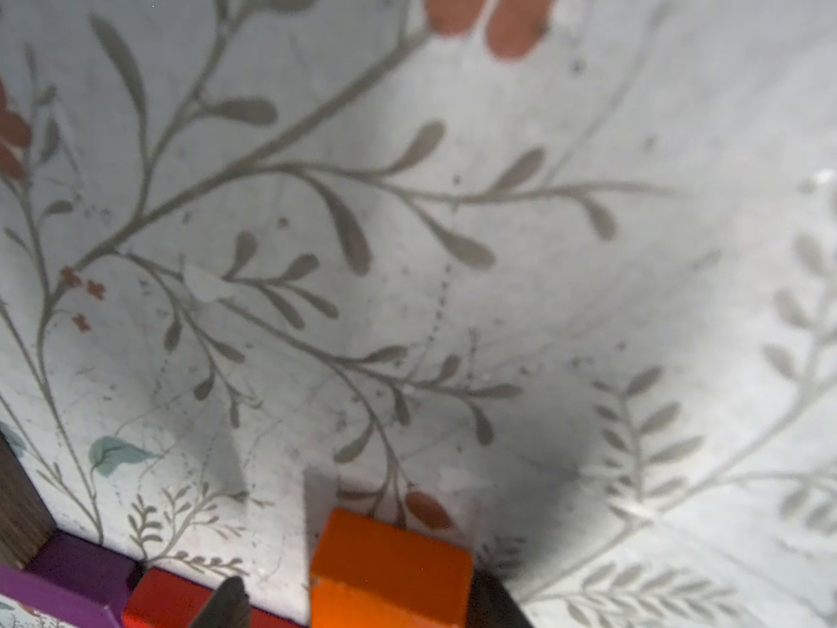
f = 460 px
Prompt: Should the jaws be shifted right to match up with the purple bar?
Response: Nope

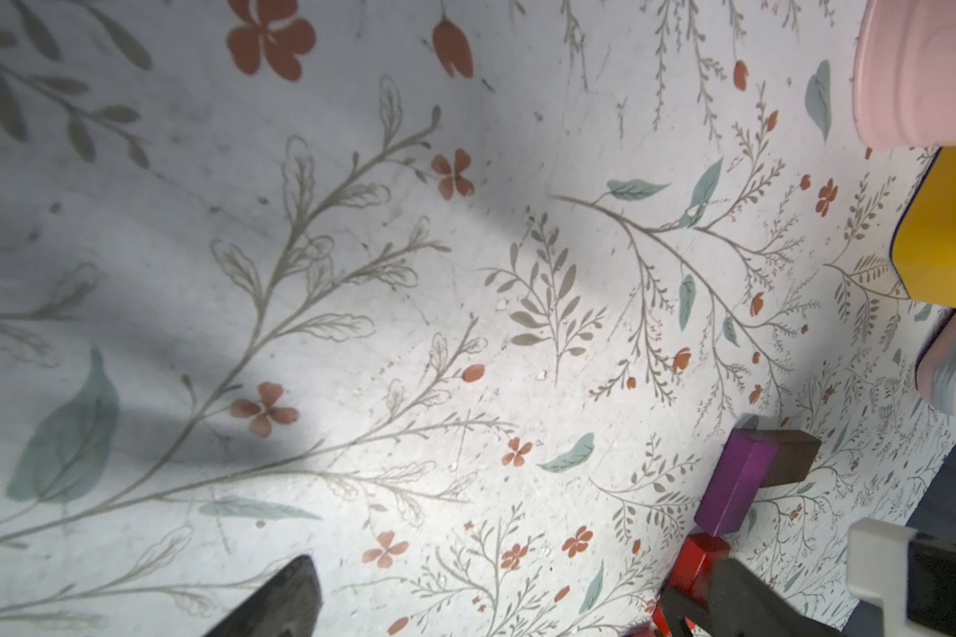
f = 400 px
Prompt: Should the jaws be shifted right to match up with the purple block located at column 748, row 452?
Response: Yep

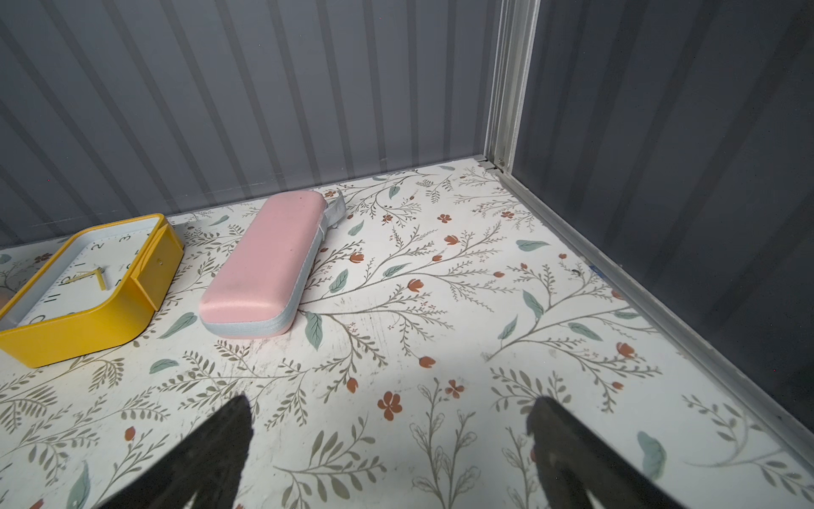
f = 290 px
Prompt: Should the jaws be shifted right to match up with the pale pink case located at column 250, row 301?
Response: Nope

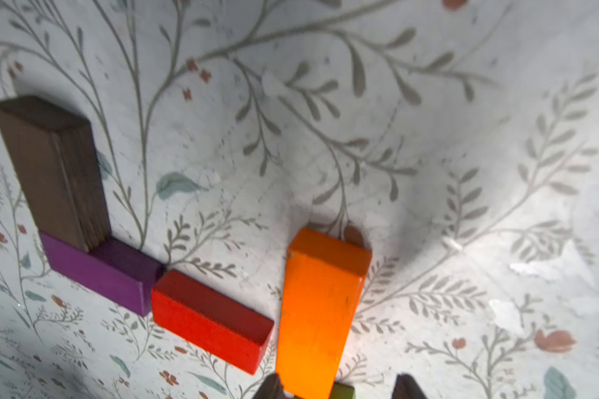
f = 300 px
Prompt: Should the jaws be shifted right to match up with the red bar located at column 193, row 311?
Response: Nope

